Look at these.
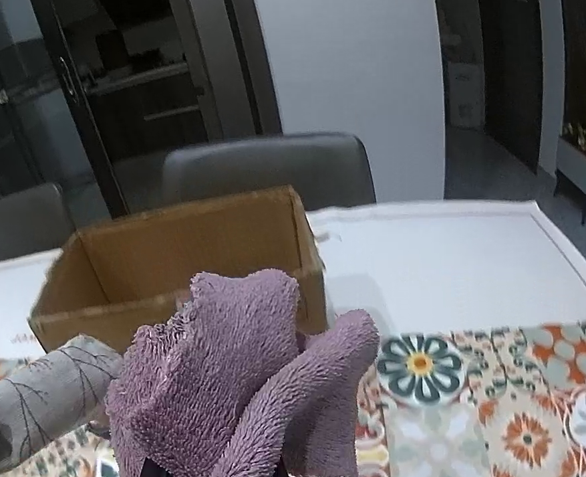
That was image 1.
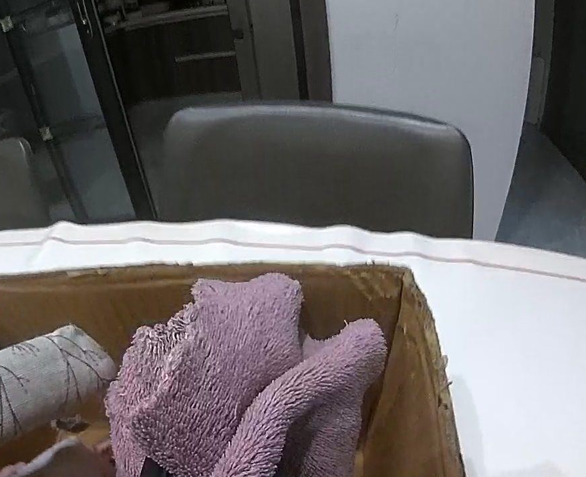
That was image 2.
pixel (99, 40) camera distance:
1.17 m.
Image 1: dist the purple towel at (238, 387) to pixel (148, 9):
3.76 m.
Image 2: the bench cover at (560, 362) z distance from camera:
0.30 m.
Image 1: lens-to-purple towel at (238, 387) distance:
0.10 m.
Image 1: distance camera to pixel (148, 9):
3.03 m.
